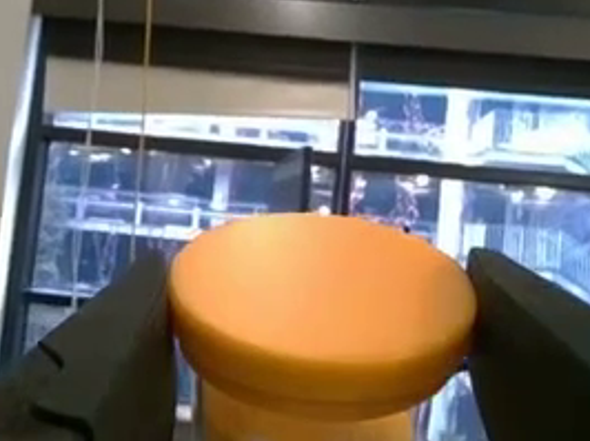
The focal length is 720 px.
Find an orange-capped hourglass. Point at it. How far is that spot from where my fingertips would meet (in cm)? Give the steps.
Where the fingertips would meet: pixel (332, 277), depth ~ 10.9 cm
Orange-capped hourglass: pixel (320, 366), depth ~ 8.8 cm
Ahead = object depth - fingertip depth = 8.8 - 10.9 = -2.1 cm
Right of the fingertips ~ -0.4 cm
Down from the fingertips ~ 0.7 cm
Total distance = sqrt(ahead**2 + right**2 + down**2) = sqrt((-2.1)**2 + (-0.4)**2 + 0.7**2) = 2.2 cm
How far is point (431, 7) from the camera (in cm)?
365.0
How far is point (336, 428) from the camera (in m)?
0.09
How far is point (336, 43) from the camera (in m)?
3.78
